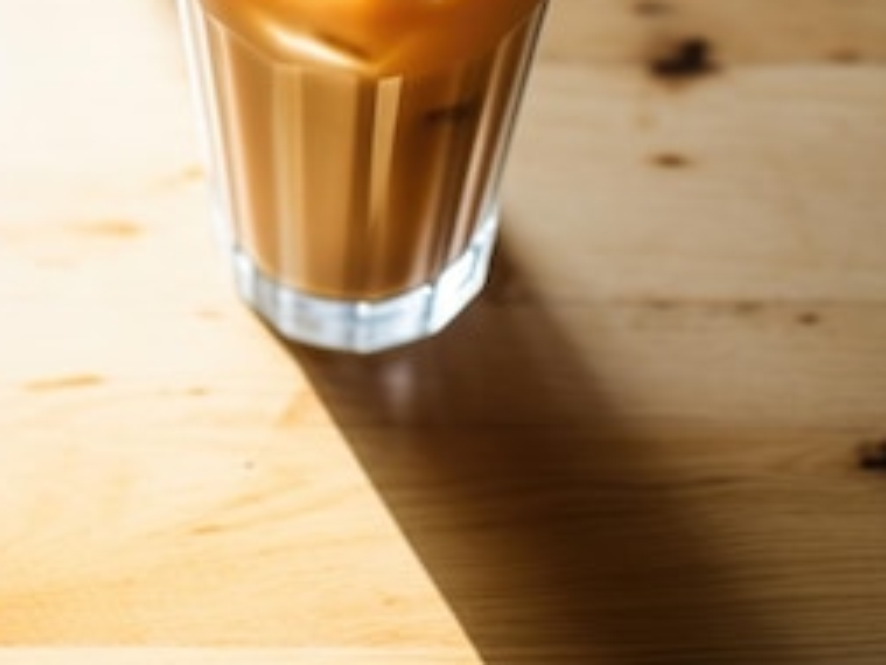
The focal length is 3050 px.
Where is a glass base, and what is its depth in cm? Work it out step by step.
Location: (369, 313)
Endpoints: (253, 309), (485, 281)
Apparent size = sqrt((485 - 253)**2 + (309 - 281)**2) = 234 px
Actual size ~ 4.8 cm
Depth = focal length * actual size / apparent size = 3050 * 4.8 / 234 = 62.6 cm
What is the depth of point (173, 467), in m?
0.61
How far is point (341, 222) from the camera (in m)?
0.61
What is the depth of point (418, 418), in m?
0.62
